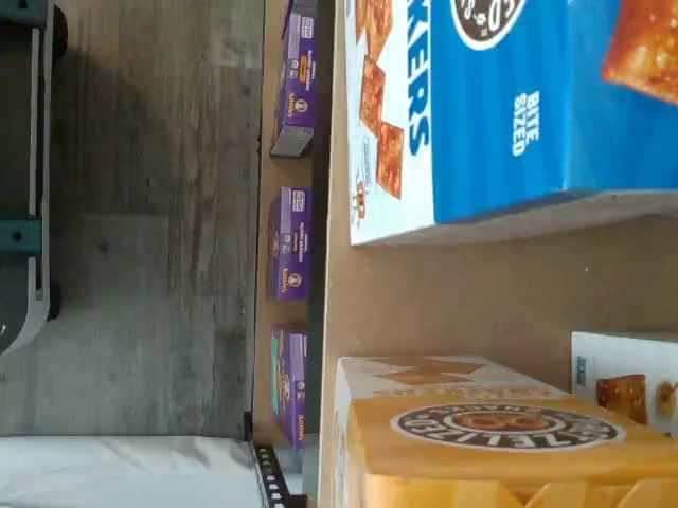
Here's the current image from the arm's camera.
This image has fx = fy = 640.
**Which one is more distant from the lens: the spot at pixel (592, 358) or the spot at pixel (143, 161)?
[A] the spot at pixel (592, 358) [B] the spot at pixel (143, 161)**
B

**Give the depth of the spot at pixel (372, 241) relative to the camera.
[A] 0.292 metres [B] 0.415 metres**
A

**Quick one: depth of the spot at pixel (105, 110)?
[A] 1.604 metres [B] 2.561 metres [C] 4.090 metres [D] 1.004 metres**
D

**Measure how far the spot at pixel (143, 161) and the spot at pixel (592, 358) are from each other.
[A] 0.843 metres [B] 0.392 metres**
A

**Tell me the distance from the camera to the spot at pixel (143, 126).
[A] 1.015 metres [B] 1.856 metres**
A

